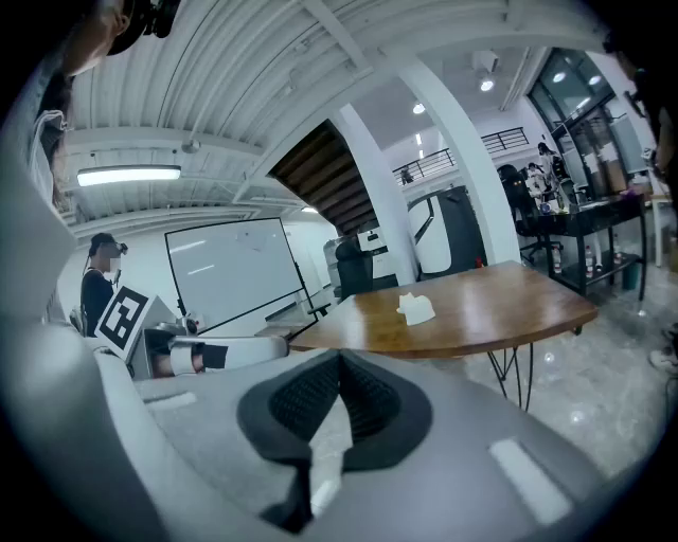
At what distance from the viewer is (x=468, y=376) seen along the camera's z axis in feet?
2.636

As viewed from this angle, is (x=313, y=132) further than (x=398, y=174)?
No

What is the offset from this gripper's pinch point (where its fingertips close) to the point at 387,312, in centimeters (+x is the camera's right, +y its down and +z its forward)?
(20.4, 12.0, 53.8)

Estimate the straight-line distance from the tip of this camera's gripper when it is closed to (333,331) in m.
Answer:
0.582

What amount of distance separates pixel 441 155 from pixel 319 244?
19.034ft

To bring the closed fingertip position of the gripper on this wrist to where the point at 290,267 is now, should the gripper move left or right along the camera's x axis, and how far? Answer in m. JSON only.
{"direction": "left", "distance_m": 0.530}

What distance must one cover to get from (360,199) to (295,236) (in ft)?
6.683

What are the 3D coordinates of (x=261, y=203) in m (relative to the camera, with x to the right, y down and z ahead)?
(-1.572, -1.351, 2.865)

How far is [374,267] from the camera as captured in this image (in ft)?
7.697

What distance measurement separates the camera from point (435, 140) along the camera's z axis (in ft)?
14.737

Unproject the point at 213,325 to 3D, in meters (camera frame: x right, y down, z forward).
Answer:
(-1.020, 0.436, 1.058)

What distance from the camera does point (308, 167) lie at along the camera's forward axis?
7.451 feet

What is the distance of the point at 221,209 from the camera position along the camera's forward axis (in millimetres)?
2532

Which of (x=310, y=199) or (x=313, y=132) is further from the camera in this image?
(x=310, y=199)

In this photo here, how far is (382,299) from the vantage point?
2.730 feet

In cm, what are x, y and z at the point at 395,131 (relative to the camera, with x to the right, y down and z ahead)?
(184.0, -464.1, 415.8)

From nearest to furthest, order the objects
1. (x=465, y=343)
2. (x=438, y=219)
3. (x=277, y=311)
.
(x=465, y=343) < (x=438, y=219) < (x=277, y=311)

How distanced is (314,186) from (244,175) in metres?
1.200

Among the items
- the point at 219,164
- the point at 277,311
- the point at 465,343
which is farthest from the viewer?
the point at 277,311

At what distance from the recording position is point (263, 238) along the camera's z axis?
1.503 meters

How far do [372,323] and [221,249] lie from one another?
1351 mm

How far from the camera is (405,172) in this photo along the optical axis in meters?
5.470

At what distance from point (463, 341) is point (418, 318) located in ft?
0.546

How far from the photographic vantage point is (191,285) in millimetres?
981

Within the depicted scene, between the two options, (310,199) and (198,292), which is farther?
(310,199)

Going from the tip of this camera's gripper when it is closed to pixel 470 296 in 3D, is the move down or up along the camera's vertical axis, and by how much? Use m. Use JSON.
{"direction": "down", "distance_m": 0.039}

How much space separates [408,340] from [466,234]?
1.466 m
